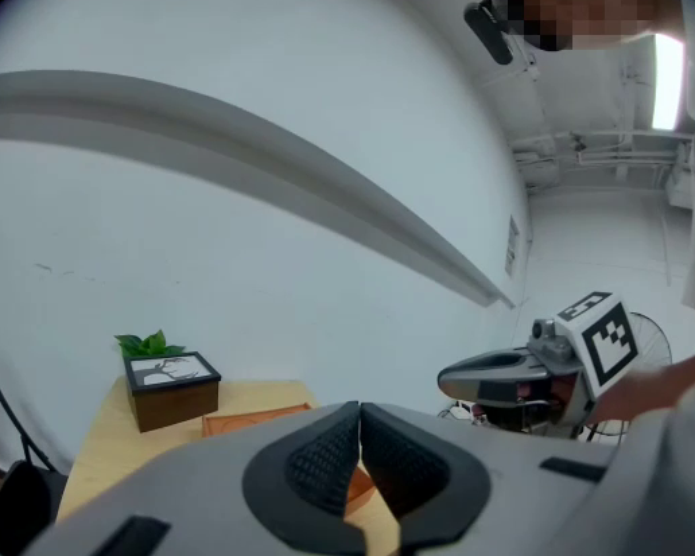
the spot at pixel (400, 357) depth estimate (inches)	41.1
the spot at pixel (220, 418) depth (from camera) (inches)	12.8
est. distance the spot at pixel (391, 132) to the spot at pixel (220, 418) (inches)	40.8
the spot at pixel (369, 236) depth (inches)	34.1
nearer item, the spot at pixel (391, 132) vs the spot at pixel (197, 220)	spot at pixel (197, 220)
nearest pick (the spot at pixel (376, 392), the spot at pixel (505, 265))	spot at pixel (376, 392)
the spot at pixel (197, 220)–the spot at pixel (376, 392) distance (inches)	42.4
